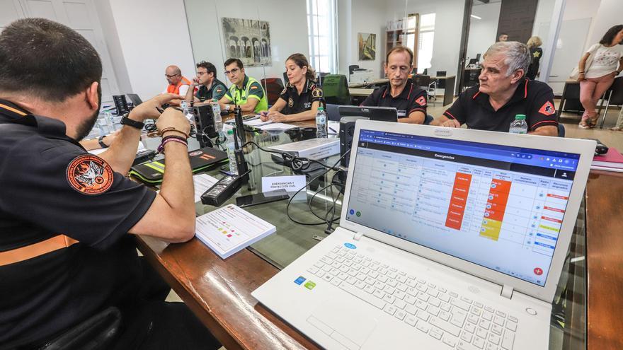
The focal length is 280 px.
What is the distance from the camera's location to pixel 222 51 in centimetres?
518

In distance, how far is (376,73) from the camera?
835 centimetres

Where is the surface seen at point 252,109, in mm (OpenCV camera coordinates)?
(-675, -744, 3174)

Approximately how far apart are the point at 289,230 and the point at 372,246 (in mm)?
260

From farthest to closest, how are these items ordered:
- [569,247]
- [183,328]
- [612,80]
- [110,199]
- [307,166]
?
[612,80]
[307,166]
[183,328]
[110,199]
[569,247]

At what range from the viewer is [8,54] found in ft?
2.08

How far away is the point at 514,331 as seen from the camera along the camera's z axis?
0.45 metres

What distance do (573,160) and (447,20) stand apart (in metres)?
7.98

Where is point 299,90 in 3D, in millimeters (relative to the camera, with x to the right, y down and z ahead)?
(-120, -871, 2852)

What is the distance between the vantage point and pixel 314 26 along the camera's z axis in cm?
675

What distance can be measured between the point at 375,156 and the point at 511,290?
367 mm

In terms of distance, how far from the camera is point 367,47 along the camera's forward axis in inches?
303

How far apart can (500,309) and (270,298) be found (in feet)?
1.35

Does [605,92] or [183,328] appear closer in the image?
[183,328]

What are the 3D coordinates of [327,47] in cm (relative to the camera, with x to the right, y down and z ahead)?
(41, -332, 720)

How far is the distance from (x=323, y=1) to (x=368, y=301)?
25.3 feet

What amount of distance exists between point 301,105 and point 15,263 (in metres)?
2.50

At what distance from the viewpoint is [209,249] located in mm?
727

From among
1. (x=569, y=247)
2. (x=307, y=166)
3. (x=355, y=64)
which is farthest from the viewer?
(x=355, y=64)

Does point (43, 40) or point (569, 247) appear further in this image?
point (43, 40)

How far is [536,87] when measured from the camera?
169 centimetres

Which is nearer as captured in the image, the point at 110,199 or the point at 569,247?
the point at 569,247

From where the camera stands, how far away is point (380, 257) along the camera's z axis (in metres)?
0.62
